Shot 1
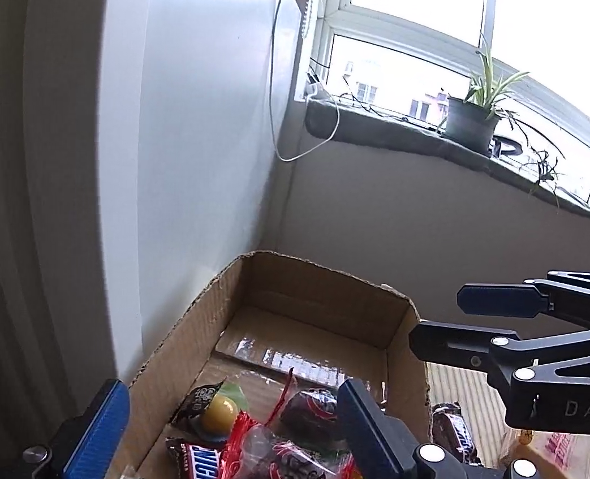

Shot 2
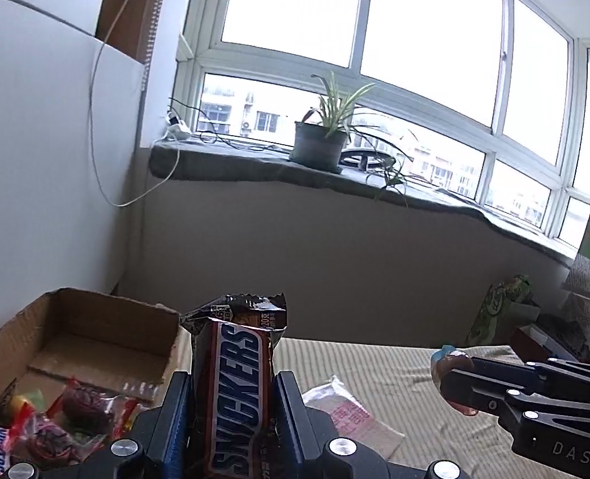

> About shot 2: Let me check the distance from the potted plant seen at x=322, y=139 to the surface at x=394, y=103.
They're about 34.9 in apart.
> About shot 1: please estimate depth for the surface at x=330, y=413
Estimated at 8.1 in.
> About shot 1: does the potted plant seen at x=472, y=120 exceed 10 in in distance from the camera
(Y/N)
Y
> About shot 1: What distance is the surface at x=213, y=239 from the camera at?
Depth: 13.8 in.
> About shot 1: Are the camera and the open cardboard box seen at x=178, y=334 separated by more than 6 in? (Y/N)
Y
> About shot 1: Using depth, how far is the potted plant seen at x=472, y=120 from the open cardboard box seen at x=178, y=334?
Best guess: 31.7 in.
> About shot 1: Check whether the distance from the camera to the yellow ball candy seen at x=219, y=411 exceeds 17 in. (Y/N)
N
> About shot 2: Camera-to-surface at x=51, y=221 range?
The surface at x=51, y=221 sits about 14.7 in away.
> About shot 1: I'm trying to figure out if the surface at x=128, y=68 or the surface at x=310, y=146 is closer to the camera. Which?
The surface at x=128, y=68, it seems.
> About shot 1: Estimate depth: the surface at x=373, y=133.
27.9 in, roughly.
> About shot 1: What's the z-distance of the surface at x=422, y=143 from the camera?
That's 27.6 in.
